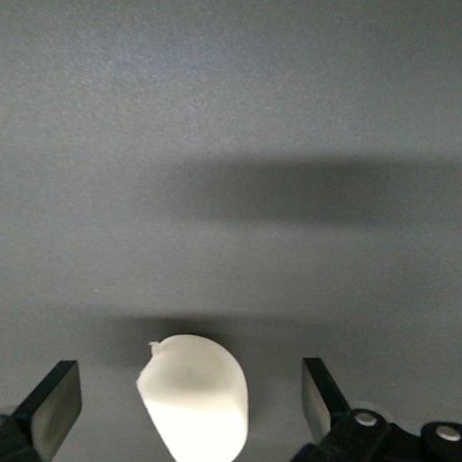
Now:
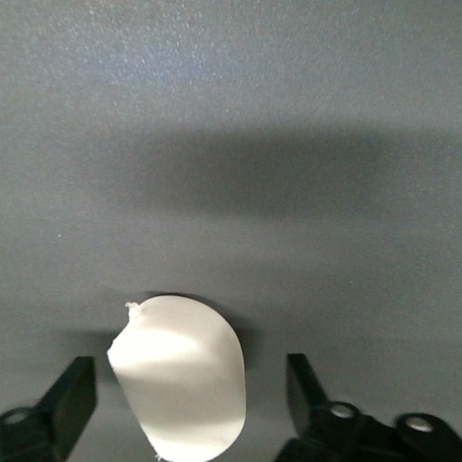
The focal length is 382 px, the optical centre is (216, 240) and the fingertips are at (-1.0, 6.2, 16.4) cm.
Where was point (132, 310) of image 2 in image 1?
[154, 347]
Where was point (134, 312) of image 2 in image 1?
[155, 349]
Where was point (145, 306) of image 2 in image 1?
[165, 344]
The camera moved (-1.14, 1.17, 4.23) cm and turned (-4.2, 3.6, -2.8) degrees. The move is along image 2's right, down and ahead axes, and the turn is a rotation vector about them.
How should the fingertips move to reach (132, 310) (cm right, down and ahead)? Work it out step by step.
Match in image 1: (154, 347)
Lens distortion: small
With the camera's turn undone = (154, 347) rotated by (4.2, -3.6, 2.8) degrees = (126, 315)
Shift in x = 126 - 132 = -6 px, too small to triangulate
Depth by eye ≈ 14.9 cm
Right of the camera = (x - centre x) · depth / focal length = (132 - 216) · 14.9 / 382 = -3.3 cm
Down from the camera = (y - centre y) · depth / focal length = (310 - 240) · 14.9 / 382 = 2.7 cm
Offset = (right, down, depth) - fingertips = (-3.3, 2.7, 14.9) - (-1.0, 6.2, 16.4) = (-2.3, -3.5, -1.5) cm
Is that point where the fingertips would close? no
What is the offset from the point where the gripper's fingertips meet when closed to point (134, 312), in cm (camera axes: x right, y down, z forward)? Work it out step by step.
Match in image 1: (155, 349)
Lens distortion: small
With the camera's turn undone = (155, 349) rotated by (4.2, -3.6, 2.8) degrees = (127, 317)
Shift in x = 127 - 134 = -7 px, too small to triangulate
Depth by eye ≈ 14.9 cm
Right of the camera = (x - centre x) · depth / focal length = (134 - 216) · 14.9 / 382 = -3.2 cm
Down from the camera = (y - centre y) · depth / focal length = (312 - 240) · 14.9 / 382 = 2.8 cm
Offset = (right, down, depth) - fingertips = (-3.2, 2.8, 14.9) - (-1.0, 6.2, 16.4) = (-2.2, -3.4, -1.5) cm
Is that point where the fingertips would close? no
